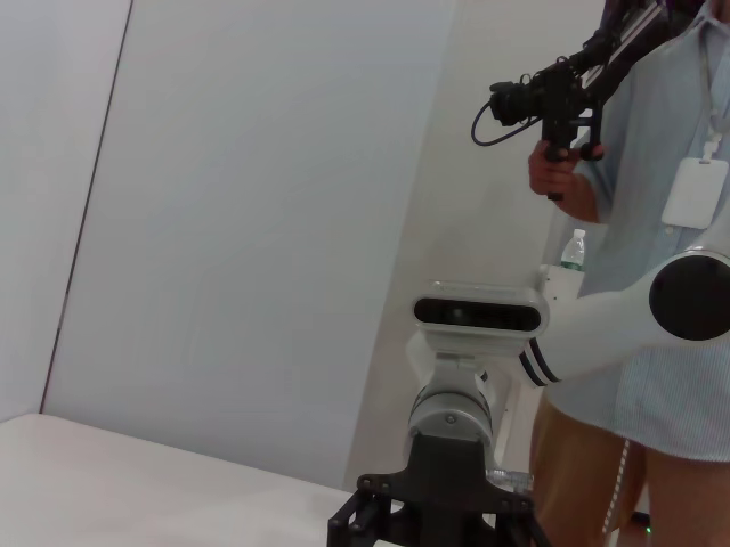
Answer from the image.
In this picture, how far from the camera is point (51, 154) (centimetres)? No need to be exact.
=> 74 cm.
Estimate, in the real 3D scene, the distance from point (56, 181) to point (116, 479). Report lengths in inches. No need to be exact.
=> 13 in.
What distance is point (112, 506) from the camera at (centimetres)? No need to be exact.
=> 63 cm.
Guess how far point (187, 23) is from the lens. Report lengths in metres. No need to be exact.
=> 0.84 m.
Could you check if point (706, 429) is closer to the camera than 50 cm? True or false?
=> False.
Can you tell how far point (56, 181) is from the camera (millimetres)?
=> 765 mm.
